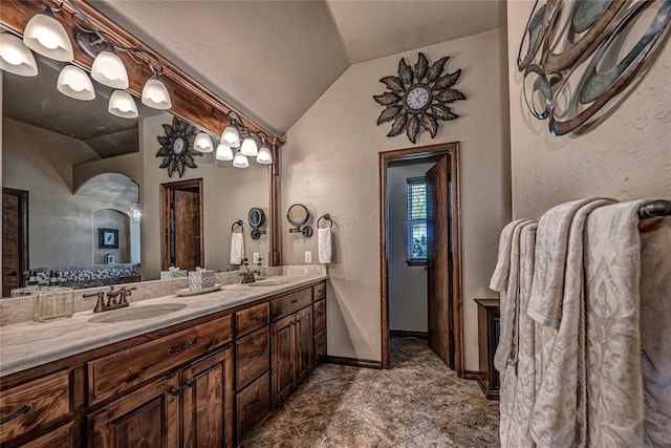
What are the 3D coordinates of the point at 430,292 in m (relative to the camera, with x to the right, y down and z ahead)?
(1.14, 0.82, 3.38)

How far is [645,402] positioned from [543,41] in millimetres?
1169

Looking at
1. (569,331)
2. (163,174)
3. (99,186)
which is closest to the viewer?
(569,331)

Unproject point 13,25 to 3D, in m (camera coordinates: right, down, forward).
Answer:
(-1.40, -0.86, 1.22)

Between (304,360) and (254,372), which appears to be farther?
(304,360)

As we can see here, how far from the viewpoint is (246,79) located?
2.42 meters

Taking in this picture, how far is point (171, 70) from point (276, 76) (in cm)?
90

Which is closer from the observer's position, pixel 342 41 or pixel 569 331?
pixel 569 331

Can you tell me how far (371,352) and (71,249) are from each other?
8.22 ft

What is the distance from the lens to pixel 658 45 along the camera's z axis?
58cm

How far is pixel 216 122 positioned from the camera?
245 centimetres

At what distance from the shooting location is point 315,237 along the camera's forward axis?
3092 mm

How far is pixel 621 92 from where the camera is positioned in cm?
68

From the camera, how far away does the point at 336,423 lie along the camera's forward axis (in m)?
1.96

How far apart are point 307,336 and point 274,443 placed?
90cm

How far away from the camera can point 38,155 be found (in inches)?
54.1

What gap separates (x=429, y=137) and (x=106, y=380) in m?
2.83

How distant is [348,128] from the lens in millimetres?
3018

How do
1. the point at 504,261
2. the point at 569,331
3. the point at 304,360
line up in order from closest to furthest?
1. the point at 569,331
2. the point at 504,261
3. the point at 304,360

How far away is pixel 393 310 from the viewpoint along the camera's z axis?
3.94 m

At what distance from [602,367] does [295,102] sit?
3009 mm

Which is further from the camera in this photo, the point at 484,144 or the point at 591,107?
the point at 484,144

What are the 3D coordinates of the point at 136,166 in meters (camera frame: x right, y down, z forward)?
(-1.30, -0.38, 1.85)
